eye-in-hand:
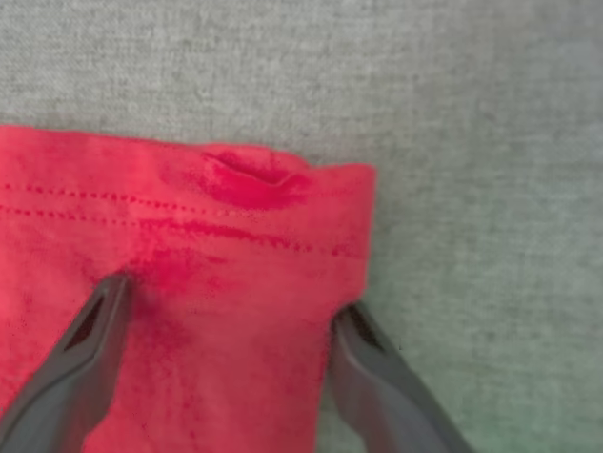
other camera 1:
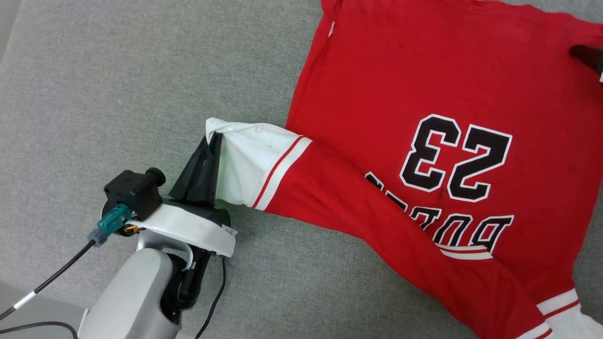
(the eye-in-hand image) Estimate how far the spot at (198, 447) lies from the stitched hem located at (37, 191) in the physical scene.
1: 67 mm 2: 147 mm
1: 67 mm
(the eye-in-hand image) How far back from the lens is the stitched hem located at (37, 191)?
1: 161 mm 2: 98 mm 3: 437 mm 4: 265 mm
2: 98 mm
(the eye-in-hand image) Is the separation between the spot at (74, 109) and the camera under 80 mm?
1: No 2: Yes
1: No
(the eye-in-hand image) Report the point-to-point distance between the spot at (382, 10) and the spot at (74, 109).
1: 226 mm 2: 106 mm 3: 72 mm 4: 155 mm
3: 72 mm
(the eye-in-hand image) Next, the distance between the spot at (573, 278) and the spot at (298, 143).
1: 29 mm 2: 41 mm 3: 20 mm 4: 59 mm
4: 59 mm
